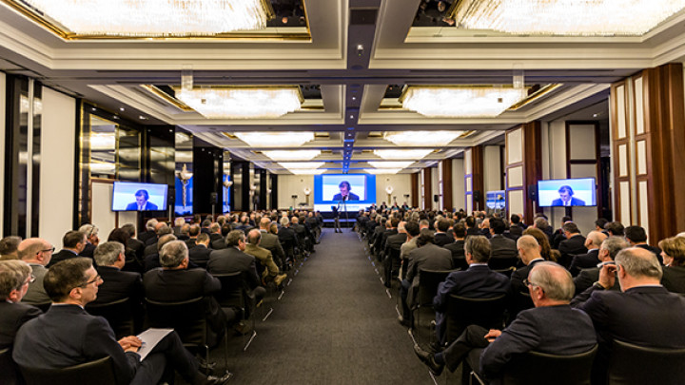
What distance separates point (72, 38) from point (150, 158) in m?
4.63

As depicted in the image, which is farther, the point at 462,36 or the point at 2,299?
the point at 462,36

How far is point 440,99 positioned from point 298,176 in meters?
21.4

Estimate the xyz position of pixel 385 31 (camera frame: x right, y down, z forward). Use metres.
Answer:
(0.59, -2.18, 4.92)

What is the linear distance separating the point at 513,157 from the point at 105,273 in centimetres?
1053

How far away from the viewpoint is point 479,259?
112 inches

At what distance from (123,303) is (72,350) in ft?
3.65

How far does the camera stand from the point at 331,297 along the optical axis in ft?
18.4

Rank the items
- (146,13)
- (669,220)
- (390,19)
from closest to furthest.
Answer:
(146,13), (390,19), (669,220)

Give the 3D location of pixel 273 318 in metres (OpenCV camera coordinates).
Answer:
(-0.87, 1.60, 4.60)

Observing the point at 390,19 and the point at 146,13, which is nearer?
the point at 146,13

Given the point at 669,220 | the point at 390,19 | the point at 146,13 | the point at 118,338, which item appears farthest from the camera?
the point at 669,220

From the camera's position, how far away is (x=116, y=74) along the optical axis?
570 centimetres

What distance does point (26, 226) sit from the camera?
5684 mm

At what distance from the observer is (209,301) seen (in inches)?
113

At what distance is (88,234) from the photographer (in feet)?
14.6

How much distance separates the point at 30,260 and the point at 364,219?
1104 cm

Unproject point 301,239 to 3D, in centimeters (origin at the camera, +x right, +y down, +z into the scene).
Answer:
(-99, 111, 866)

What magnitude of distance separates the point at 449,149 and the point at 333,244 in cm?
662

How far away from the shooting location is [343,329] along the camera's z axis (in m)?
4.18

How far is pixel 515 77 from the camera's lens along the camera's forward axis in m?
5.75

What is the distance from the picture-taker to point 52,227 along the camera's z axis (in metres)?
6.34

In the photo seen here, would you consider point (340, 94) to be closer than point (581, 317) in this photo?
No
